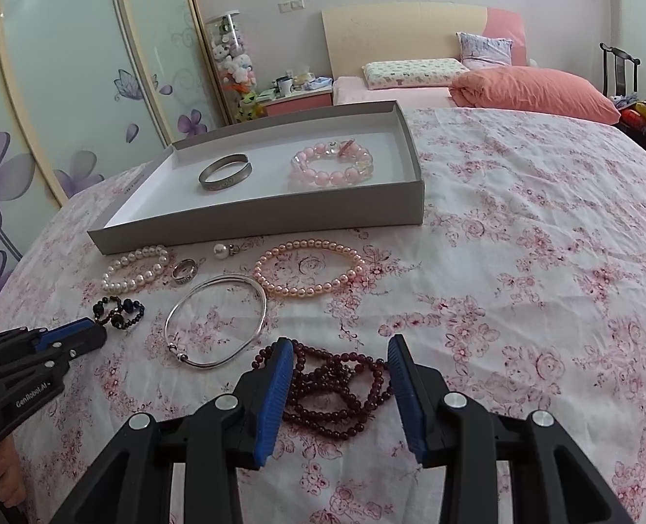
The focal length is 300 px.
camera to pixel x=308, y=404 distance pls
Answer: 128 mm.
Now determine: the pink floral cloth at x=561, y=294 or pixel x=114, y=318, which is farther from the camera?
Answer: Pixel x=114, y=318.
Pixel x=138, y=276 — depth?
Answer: 215 mm.
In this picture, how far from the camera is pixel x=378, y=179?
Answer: 252 mm.
